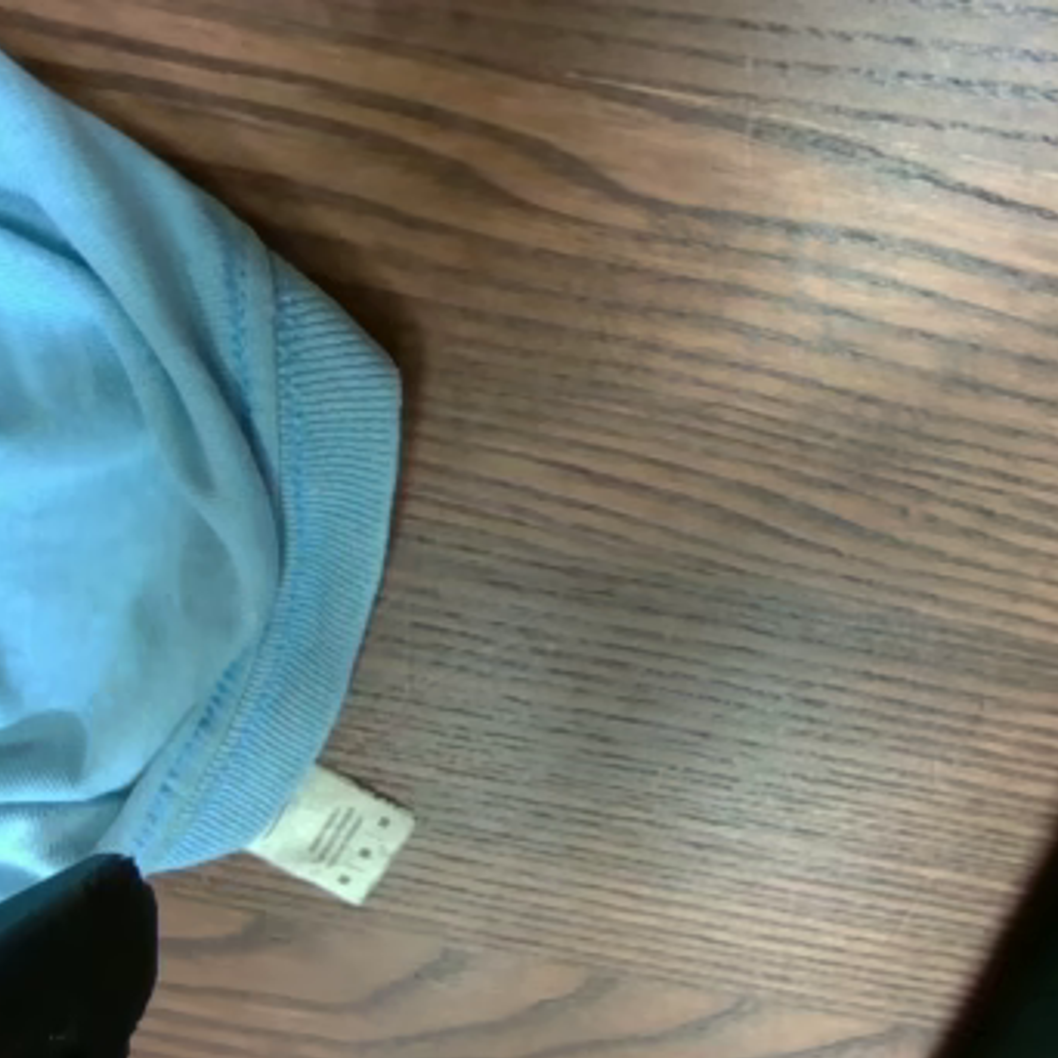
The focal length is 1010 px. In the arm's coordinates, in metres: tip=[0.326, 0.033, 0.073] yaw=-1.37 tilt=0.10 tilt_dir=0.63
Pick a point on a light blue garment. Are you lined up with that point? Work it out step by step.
Light blue garment: at (23, 412)
Going straight down, the gripper lands at: (654, 581)
Error right in the image ≈ -0.098 m
Error up in the image ≈ 0.031 m
Image right, in the arm's axes = (cos(yaw), sin(yaw)) = (cos(-1.37), sin(-1.37)) = (0.199, -0.980)
Image up, in the arm's axes = (-sin(yaw), cos(yaw)) = (0.980, 0.199)
Move = error right · image right + error up · image up = -0.098 · (0.199, -0.980) + 0.031 · (0.980, 0.199) = (0.011, 0.102) m
New position = tip + move = (0.326, 0.033) + (0.011, 0.102) = (0.337, 0.135) m
Length of the move = √(0.011² + 0.102²) = 0.103 m
Lined up (within 0.02 m)? 0.103 ≥ 0.02, so no
